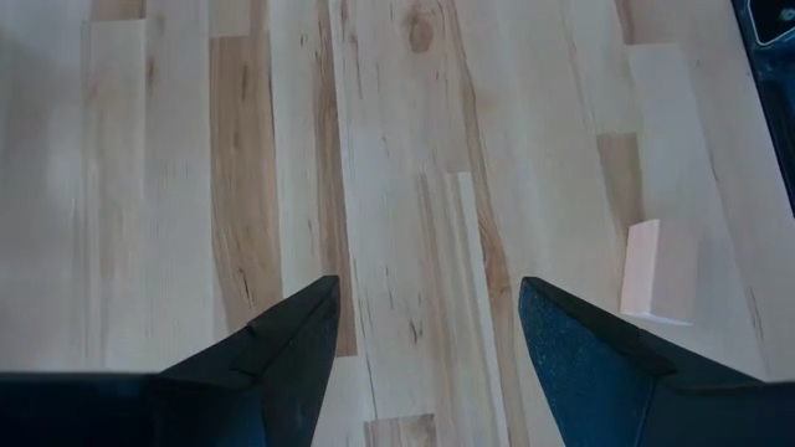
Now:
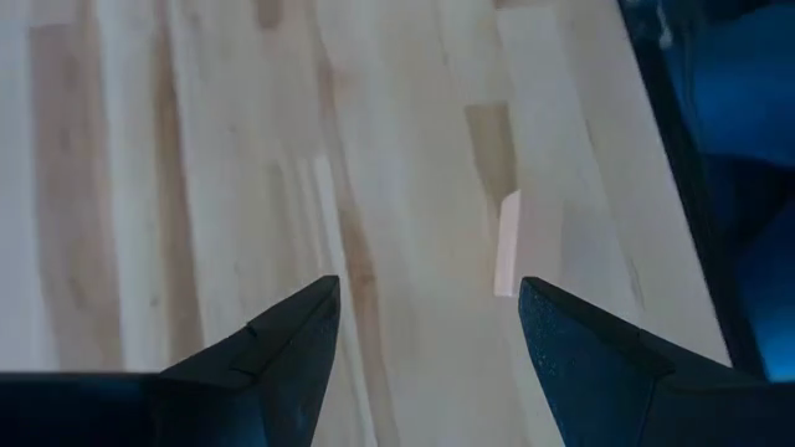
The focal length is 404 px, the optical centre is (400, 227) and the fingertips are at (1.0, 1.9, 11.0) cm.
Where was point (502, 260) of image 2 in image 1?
[631, 282]
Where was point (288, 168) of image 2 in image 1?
[434, 179]
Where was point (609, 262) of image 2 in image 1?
[730, 292]
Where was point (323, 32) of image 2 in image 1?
[468, 60]
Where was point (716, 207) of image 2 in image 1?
out of view
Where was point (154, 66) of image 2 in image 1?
[316, 78]
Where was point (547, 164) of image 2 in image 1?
[673, 195]
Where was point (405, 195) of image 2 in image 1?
[540, 214]
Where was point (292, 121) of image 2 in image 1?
[438, 136]
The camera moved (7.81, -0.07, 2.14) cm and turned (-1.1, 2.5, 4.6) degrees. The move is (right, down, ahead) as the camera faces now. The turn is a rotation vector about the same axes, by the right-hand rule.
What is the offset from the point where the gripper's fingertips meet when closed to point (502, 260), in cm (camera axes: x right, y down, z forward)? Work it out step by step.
Same point in image 1: (631, 282)
Lens distortion: small
With the camera's turn undone = (631, 282) rotated by (1.1, -2.5, -4.6) degrees = (611, 255)
Shift in x = 611 - 502 = 109 px
Pixels from centre = 611 - 400 = 211 px
Depth = (focal length * move right - pixels from centre * move ahead) / shift = (404 * 7.81 - 211 * 2.14) / 109 = (3155.24 - 451.54) / 109 = 2703.7 / 109 = 24.8 cm
Right of the camera = (x - centre x) * depth / focal length = (502 - 400) * 24.8 / 404 = 6.3 cm
Down from the camera = (y - centre y) * depth / focal length = (260 - 227) * 24.8 / 404 = 2.0 cm
From the fingertips = (right, down, depth) - fingertips = (6.3, 2.0, 24.8) - (1.0, 1.9, 11.0) = (5.3, 0.1, 13.8) cm
Is that point where the fingertips would close? no
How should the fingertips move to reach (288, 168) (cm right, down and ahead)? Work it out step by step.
Same point in image 1: (434, 179)
Lens distortion: small
With the camera's turn undone = (434, 179) rotated by (1.1, -2.5, -4.6) degrees = (412, 169)
Shift in x = 412 - 288 = 124 px
Pixels from centre = 412 - 400 = 12 px
Depth = (focal length * move right - pixels from centre * move ahead) / shift = (404 * 7.81 - 12 * 2.14) / 124 = (3155.24 - 25.68) / 124 = 3129.56 / 124 = 25.2 cm
Right of the camera = (x - centre x) * depth / focal length = (288 - 400) * 25.2 / 404 = -7.0 cm
Down from the camera = (y - centre y) * depth / focal length = (168 - 227) * 25.2 / 404 = -3.7 cm
From the fingertips = (right, down, depth) - fingertips = (-7.0, -3.7, 25.2) - (1.0, 1.9, 11.0) = (-8.0, -5.6, 14.2) cm
Is that point where the fingertips would close? no
